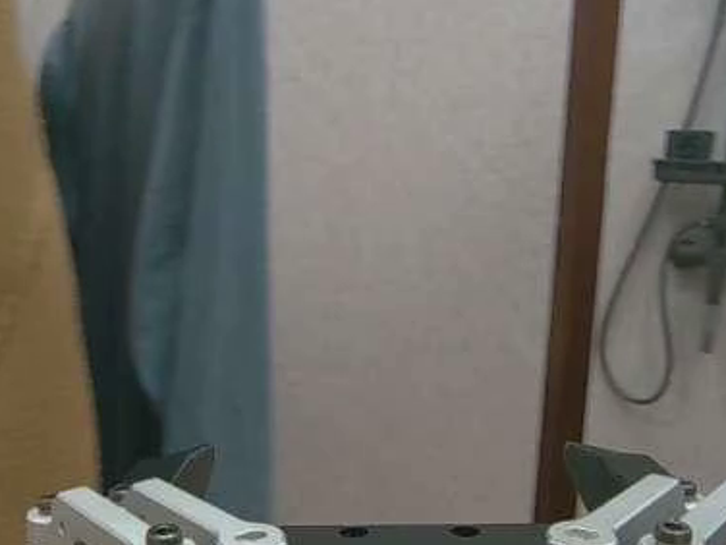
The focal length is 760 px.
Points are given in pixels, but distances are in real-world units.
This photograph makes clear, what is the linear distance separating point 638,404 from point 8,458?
1513 millimetres

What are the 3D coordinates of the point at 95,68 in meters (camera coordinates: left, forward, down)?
(0.235, 0.668, -0.179)

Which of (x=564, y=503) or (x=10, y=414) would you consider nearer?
(x=10, y=414)

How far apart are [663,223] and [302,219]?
0.90 m

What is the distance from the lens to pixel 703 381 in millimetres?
1604

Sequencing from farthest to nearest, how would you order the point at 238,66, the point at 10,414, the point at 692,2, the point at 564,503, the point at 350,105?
the point at 350,105
the point at 692,2
the point at 564,503
the point at 238,66
the point at 10,414

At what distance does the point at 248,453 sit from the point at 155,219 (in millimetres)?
167

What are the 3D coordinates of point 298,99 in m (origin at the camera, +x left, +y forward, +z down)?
(0.171, 2.016, -0.456)

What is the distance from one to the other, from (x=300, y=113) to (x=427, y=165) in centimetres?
39.2

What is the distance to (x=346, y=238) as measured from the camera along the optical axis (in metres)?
1.97

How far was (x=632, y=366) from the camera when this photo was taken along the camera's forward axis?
166.5 cm

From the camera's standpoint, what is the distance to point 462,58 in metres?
1.80

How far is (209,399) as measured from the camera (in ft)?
1.60

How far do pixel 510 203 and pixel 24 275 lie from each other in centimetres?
145.5

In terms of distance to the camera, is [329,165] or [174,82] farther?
[329,165]

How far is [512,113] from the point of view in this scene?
5.762 feet

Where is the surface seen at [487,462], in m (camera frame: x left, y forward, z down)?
(-0.300, 1.831, 0.459)

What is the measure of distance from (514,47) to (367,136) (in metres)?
0.42

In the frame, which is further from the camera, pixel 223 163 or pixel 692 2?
pixel 692 2

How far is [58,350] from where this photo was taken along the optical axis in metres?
0.42

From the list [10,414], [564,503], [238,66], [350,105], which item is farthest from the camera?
[350,105]

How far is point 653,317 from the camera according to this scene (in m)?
1.64

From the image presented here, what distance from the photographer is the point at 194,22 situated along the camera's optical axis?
49.1cm
